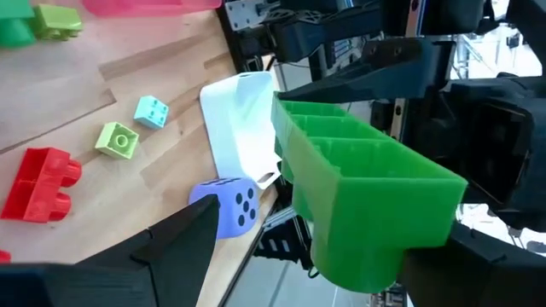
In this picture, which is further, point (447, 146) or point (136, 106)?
point (136, 106)

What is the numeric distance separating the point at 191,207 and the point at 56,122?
0.264 m

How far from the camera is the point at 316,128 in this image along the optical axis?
0.377 ft

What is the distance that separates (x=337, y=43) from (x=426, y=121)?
0.868 meters

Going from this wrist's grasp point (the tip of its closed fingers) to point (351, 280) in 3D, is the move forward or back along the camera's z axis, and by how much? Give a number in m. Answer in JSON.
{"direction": "back", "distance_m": 0.033}

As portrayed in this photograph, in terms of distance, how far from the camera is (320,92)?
0.150 metres

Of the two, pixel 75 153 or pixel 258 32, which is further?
pixel 258 32

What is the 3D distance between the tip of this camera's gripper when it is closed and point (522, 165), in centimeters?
10.2

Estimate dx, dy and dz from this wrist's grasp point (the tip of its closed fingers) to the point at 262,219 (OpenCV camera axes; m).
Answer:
(-0.039, 0.125, 0.518)

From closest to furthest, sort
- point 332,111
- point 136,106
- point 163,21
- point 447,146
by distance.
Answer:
point 332,111 → point 447,146 → point 136,106 → point 163,21

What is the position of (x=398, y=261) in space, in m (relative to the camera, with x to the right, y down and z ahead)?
(0.034, 0.029, 0.075)

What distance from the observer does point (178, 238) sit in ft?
0.234

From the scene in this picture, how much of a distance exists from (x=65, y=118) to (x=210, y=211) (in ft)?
0.888

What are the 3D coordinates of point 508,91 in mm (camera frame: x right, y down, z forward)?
(137, -38, 160)

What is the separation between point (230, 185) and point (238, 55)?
0.932 feet

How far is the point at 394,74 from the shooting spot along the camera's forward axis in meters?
0.147

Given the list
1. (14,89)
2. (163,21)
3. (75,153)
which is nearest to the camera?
(14,89)

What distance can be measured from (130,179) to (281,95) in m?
0.266

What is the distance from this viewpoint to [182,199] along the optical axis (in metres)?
0.412

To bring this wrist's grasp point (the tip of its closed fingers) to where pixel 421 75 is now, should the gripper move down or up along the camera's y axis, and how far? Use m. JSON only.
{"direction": "up", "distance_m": 0.061}

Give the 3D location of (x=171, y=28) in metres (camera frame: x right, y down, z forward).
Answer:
(-0.156, -0.191, 0.411)

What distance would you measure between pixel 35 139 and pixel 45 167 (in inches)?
1.69

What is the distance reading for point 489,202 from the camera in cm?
13.9

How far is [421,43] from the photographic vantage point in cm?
13.8

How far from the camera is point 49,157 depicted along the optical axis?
23.6cm

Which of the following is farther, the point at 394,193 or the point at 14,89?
the point at 14,89

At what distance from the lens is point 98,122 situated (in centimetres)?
30.7
